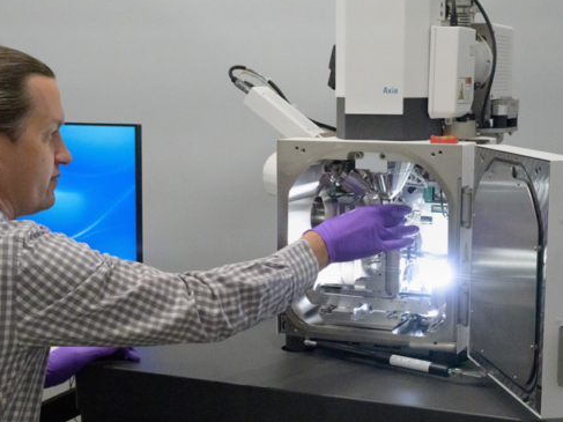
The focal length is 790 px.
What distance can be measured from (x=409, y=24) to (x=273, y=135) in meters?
0.86

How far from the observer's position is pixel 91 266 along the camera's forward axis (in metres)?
1.04

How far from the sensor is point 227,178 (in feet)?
6.96

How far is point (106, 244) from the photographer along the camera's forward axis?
184 cm

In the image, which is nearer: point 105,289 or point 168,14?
point 105,289

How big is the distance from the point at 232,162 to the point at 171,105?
0.23m

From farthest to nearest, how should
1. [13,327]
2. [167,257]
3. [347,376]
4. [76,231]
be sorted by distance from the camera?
[167,257]
[76,231]
[347,376]
[13,327]

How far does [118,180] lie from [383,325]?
0.77 meters

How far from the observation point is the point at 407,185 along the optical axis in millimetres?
1341

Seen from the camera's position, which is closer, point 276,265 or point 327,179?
point 276,265

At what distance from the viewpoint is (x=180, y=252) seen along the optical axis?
7.17 ft

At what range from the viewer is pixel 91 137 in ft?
5.93

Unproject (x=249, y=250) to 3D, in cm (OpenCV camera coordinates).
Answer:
(-9, 11, 213)

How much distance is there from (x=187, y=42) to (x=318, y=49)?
358 millimetres

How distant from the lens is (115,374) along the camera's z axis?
1297 millimetres

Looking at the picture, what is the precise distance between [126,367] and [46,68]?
0.50m

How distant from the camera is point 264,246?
211 cm

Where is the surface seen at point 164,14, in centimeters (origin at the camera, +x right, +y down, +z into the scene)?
(-31, -52, 210)

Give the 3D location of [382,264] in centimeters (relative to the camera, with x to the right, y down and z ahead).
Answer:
(17, 9, 134)

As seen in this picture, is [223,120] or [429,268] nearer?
[429,268]

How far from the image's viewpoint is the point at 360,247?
1.21 meters

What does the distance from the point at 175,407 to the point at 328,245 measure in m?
0.36

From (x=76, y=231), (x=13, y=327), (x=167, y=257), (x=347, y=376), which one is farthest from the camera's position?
(x=167, y=257)
